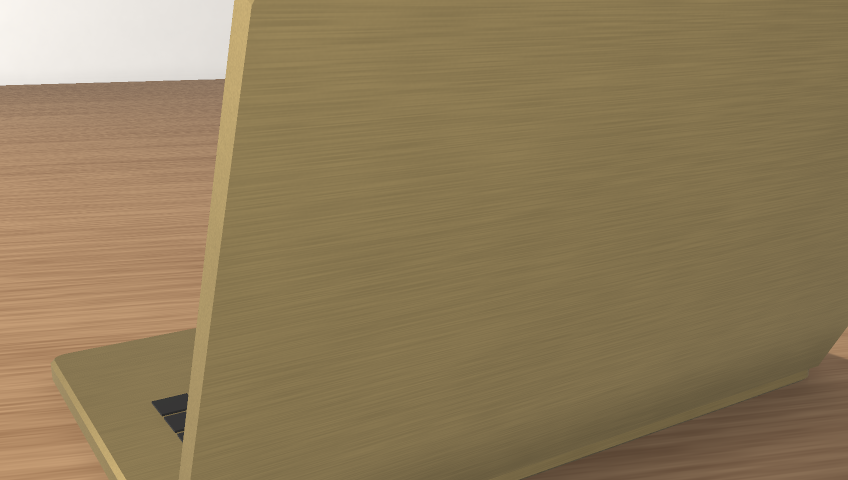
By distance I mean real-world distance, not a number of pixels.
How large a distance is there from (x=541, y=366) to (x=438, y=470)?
53mm

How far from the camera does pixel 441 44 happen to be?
0.185m

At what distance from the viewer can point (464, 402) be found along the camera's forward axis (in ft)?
0.950

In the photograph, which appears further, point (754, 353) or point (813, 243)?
point (754, 353)

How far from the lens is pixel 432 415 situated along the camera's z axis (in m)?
0.285

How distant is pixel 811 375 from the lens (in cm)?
44.7

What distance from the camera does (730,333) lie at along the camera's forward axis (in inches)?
14.17

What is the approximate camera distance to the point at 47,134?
1438mm

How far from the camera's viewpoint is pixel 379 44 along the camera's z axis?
17.7 cm

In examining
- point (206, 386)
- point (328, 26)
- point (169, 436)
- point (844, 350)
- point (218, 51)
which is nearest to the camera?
point (328, 26)

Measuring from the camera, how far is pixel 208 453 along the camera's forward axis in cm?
23.9

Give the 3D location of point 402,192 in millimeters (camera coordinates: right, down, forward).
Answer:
(-5, -11, 209)

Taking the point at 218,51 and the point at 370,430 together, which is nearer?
the point at 370,430

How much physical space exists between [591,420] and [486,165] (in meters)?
0.166

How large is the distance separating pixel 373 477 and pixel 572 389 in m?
0.080

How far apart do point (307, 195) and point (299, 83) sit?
0.097 ft

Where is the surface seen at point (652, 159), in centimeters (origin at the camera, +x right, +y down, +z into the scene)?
(6.4, -2.3, 25.1)

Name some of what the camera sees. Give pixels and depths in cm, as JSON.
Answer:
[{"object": "laptop", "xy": [492, 239], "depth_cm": 23.9}]
